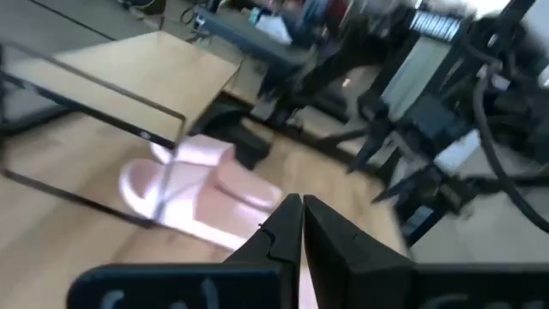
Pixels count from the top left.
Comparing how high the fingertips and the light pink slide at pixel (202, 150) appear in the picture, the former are lower.
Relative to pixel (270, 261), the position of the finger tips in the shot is higher.
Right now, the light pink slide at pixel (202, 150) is 37.9 centimeters from the gripper tips.
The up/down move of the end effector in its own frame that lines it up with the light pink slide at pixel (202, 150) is 9.2 centimeters down.
